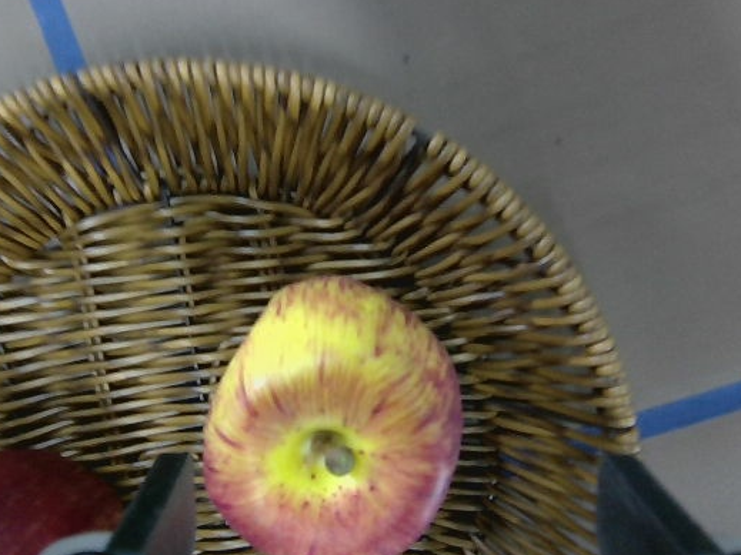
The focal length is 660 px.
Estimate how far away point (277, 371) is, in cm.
15.1
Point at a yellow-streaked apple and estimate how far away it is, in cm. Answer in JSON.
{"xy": [333, 427], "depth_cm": 15.2}
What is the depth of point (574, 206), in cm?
21.5
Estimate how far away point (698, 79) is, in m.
0.21
